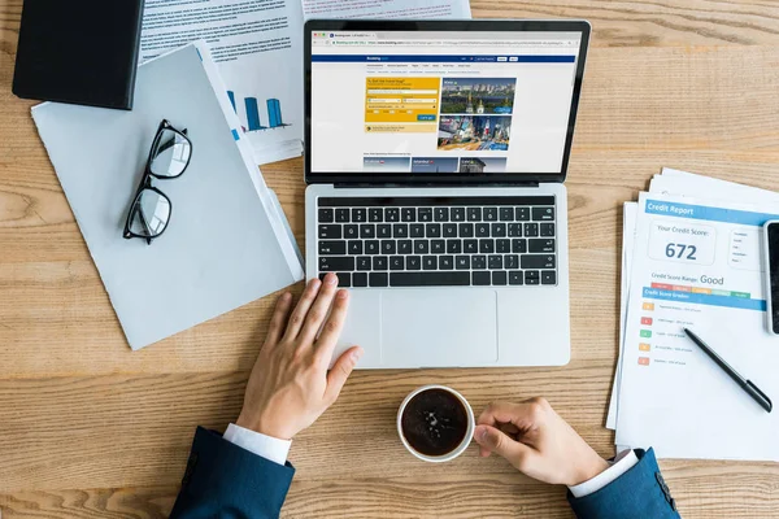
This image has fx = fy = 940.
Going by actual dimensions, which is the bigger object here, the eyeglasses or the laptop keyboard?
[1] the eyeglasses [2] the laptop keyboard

[2] the laptop keyboard

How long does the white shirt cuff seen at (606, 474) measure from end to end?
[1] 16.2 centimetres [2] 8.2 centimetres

[2] 8.2 centimetres

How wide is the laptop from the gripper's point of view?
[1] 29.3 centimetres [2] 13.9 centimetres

[1] 29.3 centimetres

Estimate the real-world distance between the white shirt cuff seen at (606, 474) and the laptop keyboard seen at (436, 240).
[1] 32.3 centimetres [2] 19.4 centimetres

[1] 32.3 centimetres

